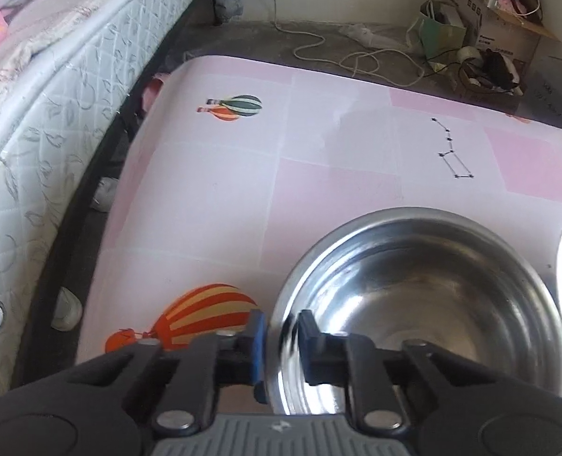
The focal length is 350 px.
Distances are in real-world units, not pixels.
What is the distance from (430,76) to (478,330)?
127.2cm

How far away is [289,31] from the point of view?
1362 millimetres

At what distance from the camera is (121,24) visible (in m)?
0.594

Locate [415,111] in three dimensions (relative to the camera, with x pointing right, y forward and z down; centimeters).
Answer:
(13.6, 32.5, -11.9)

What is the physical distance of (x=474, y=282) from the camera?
181mm

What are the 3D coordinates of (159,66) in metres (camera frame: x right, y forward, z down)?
(-0.323, 0.832, -0.435)

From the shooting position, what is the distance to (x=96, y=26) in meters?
0.493

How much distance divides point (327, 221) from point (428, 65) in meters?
1.300

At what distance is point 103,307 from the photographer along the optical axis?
0.203 m

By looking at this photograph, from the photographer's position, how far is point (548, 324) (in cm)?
14.6

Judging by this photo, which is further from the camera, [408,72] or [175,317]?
[408,72]

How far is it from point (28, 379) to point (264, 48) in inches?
52.67

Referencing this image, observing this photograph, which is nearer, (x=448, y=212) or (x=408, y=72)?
(x=448, y=212)

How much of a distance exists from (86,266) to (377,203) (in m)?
0.729

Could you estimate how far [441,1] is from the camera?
3.907 feet

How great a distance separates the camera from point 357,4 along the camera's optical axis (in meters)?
1.312

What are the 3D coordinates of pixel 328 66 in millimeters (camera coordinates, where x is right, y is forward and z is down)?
(176, 1195, -597)

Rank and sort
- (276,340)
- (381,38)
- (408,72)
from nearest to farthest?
(276,340), (408,72), (381,38)

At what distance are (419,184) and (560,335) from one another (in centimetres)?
16.4

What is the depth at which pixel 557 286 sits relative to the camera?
0.527 feet

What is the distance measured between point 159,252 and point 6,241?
0.315 m

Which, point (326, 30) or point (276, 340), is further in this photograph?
point (326, 30)

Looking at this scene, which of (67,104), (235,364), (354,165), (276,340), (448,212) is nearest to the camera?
(235,364)
